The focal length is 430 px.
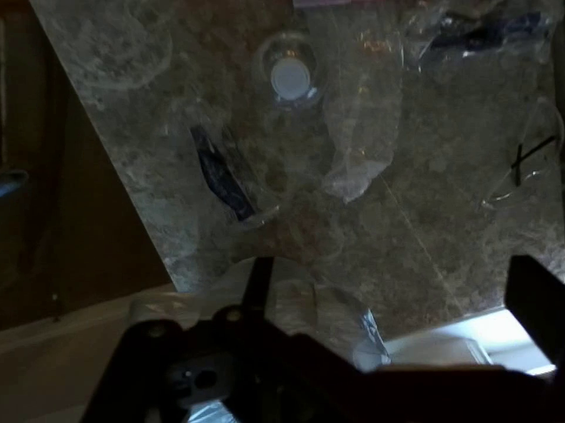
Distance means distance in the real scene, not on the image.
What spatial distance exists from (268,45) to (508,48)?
0.27 meters

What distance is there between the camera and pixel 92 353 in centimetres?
111.5

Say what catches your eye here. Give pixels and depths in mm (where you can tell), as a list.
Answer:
- dark strip [222, 171]: 488 mm
- clear plastic bag [363, 118]

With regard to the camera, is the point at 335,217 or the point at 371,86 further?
the point at 335,217

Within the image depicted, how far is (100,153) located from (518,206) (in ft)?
3.08

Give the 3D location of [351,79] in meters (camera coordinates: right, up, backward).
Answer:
(0.075, 0.143, -0.464)

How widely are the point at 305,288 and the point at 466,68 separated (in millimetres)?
314

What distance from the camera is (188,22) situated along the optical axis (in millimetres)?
473

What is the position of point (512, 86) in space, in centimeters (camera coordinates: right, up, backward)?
(27.0, 14.8, -49.0)

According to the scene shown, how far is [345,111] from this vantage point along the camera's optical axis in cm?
47.7

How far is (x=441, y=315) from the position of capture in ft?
2.04

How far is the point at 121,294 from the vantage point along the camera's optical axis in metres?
1.26

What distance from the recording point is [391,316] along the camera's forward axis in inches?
24.63

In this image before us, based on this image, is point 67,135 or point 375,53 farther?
point 67,135

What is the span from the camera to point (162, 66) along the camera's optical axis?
0.49m

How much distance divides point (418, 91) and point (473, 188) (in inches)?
5.88

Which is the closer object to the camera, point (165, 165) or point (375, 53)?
point (375, 53)

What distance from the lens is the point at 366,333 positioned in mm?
386
